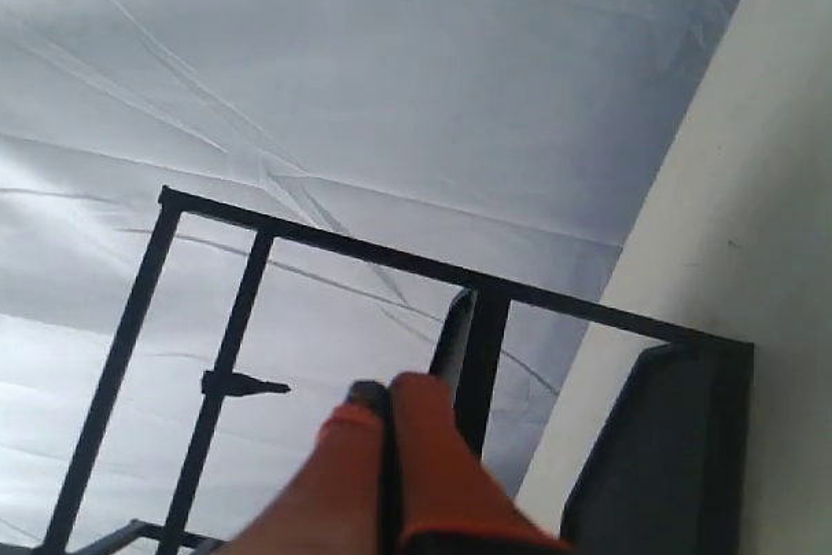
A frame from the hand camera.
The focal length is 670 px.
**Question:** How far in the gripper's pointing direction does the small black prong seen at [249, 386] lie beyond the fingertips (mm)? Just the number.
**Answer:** 247

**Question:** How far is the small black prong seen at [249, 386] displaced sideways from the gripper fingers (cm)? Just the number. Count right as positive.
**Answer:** -8.3

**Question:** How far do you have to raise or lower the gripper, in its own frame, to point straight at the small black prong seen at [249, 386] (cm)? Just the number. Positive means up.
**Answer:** -14.5

